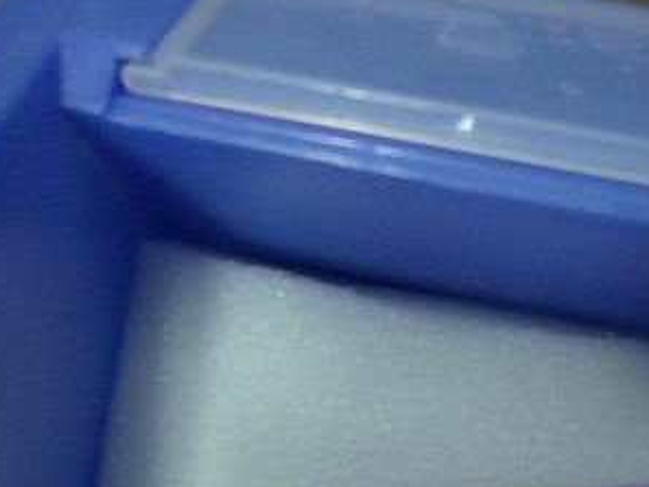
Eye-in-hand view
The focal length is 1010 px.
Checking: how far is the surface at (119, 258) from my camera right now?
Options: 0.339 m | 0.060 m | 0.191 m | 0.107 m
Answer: 0.191 m
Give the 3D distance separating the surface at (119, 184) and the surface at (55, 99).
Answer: 0.025 m
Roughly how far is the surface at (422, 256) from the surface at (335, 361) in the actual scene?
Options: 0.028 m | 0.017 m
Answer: 0.028 m
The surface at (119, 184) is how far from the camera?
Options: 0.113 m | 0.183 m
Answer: 0.183 m
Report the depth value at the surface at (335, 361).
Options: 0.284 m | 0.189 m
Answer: 0.189 m
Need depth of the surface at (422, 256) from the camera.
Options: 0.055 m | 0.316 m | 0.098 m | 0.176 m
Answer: 0.176 m
